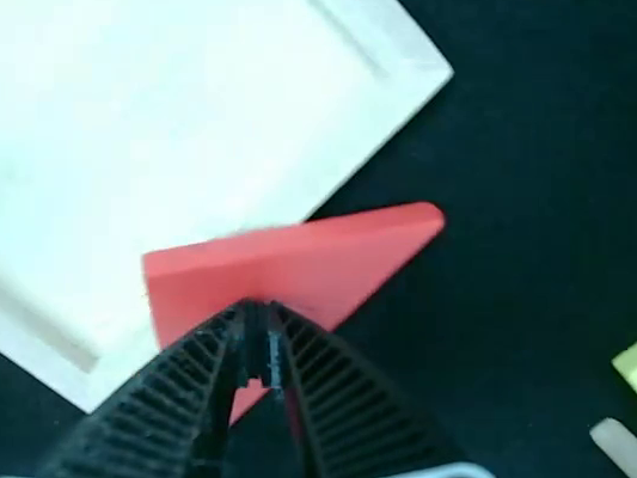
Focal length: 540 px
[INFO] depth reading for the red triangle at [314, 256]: 12.7 cm.
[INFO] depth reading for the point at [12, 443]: 14.6 cm.
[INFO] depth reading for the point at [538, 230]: 13.5 cm.
